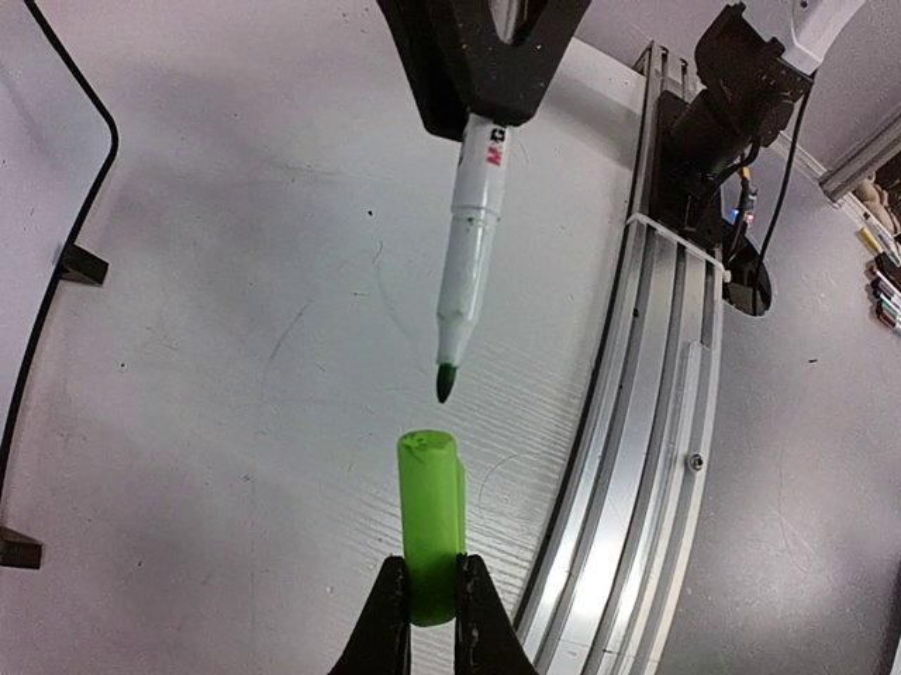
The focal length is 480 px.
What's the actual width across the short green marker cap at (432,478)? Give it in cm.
Roughly 1.2 centimetres.

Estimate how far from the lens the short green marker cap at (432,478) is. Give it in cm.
8.4 centimetres, roughly.

